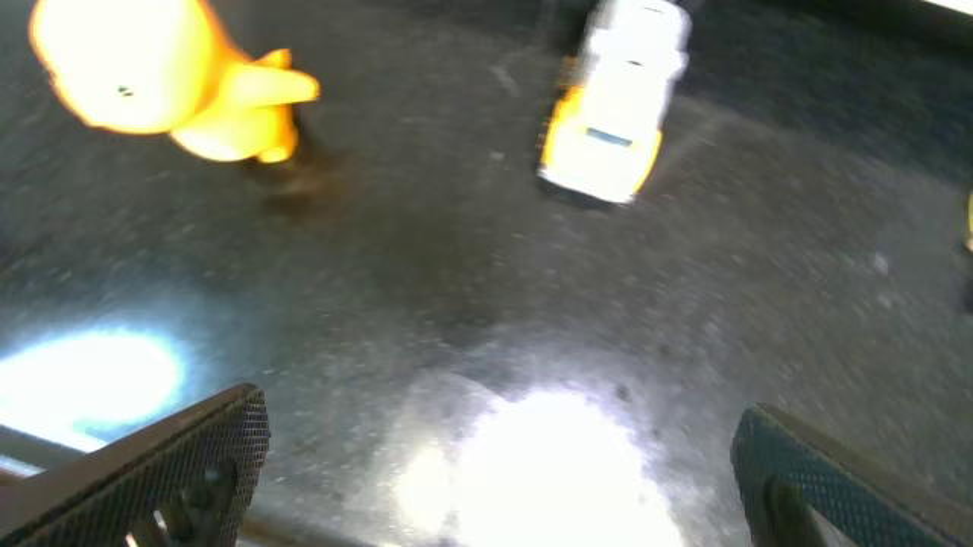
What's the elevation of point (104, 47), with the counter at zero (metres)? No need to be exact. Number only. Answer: 0.13
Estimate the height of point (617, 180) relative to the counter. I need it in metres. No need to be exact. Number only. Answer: 0.03
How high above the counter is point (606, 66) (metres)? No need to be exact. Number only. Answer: 0.07
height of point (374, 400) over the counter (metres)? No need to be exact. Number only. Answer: 0.00
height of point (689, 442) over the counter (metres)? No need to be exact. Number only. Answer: 0.00
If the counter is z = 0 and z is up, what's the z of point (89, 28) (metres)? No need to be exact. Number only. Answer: 0.13
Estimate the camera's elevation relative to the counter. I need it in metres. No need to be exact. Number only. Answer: 0.31
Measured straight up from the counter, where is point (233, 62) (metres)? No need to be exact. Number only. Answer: 0.09
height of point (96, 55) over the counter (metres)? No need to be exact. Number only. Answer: 0.13
